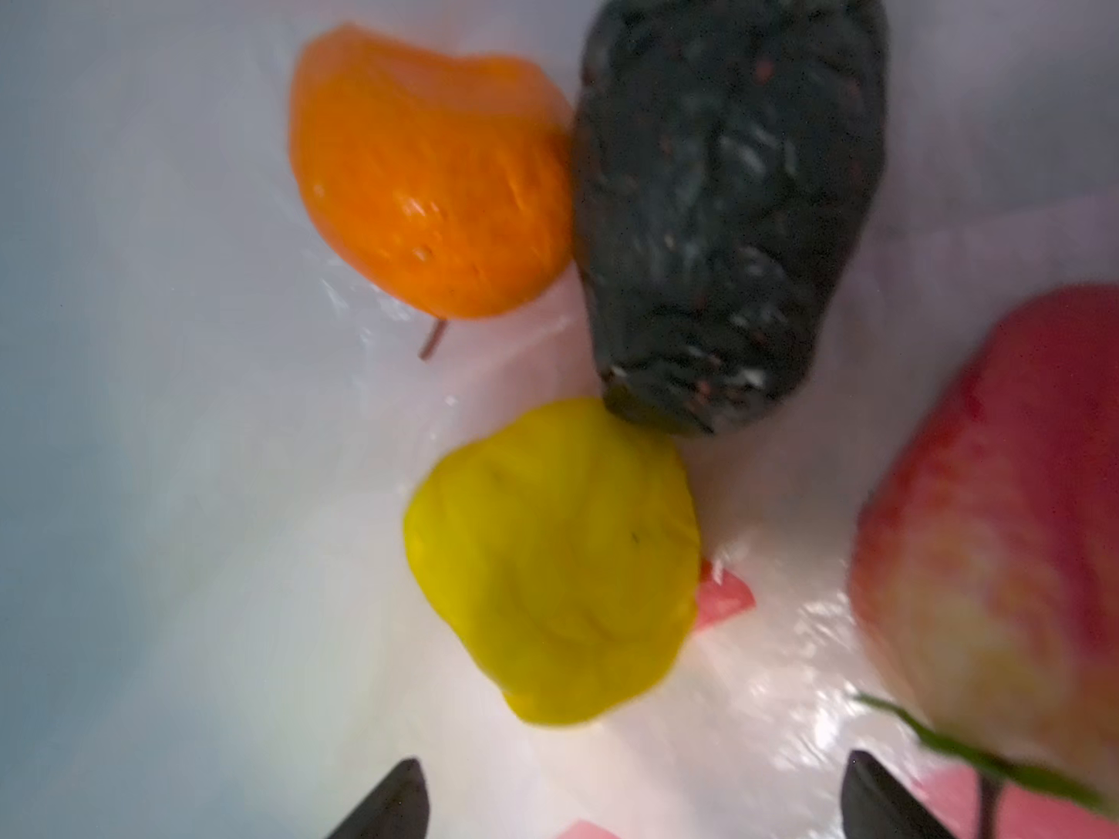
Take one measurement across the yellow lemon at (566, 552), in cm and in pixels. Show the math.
Physical span ≈ 6.3 cm
Opposite edges: (502, 430), (640, 693)
Apparent span = sqrt((640 - 502)^2 + (693 - 430)^2) = 297 px
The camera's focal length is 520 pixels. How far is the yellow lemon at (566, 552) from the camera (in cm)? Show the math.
Distance from the camera = focal length * physical span / apparent span = 520 * 6.3 / 297 = 11.0 cm
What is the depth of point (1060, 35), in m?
0.089
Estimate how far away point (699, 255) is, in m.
0.081
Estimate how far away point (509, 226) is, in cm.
10.2
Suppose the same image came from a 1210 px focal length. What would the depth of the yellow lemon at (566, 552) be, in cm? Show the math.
Distance from the camera = focal length * physical span / apparent span = 1210 * 6.3 / 297 = 25.7 cm
